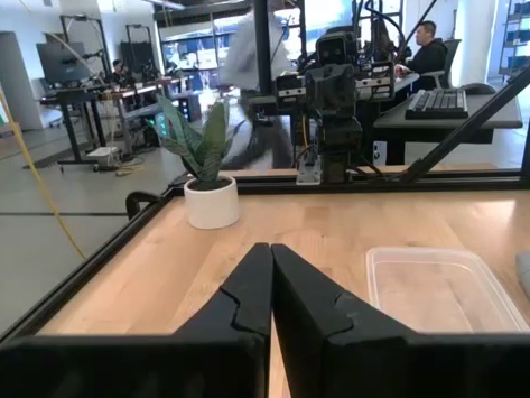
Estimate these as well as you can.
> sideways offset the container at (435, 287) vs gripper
21.7 centimetres right, roughly.
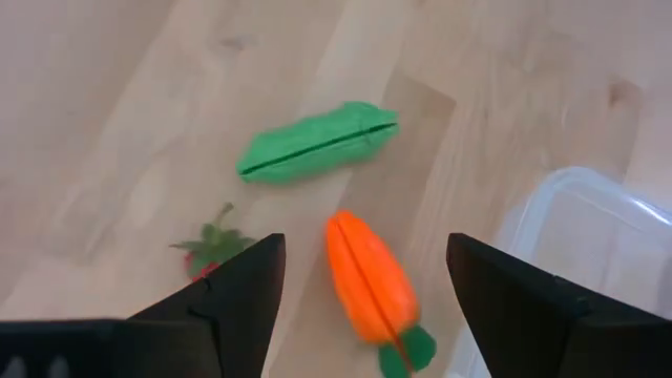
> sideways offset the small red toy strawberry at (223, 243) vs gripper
7.2 centimetres left, roughly.
